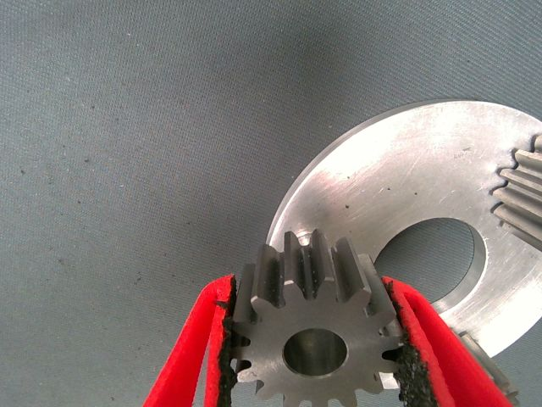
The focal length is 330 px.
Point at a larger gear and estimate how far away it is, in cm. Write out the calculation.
Location: (315, 322)
Edges: (234, 318), (395, 318)
Apparent span = 395 − 234 = 161 px
Real span ≈ 3.6 cm
Depth = focal length × real span / apparent span = 330 × 3.6 / 161 = 7.4 cm
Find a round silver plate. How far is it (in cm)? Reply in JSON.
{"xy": [418, 163], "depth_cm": 12.2}
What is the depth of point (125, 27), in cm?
10.1
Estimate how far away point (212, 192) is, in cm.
12.4
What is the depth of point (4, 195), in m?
0.12
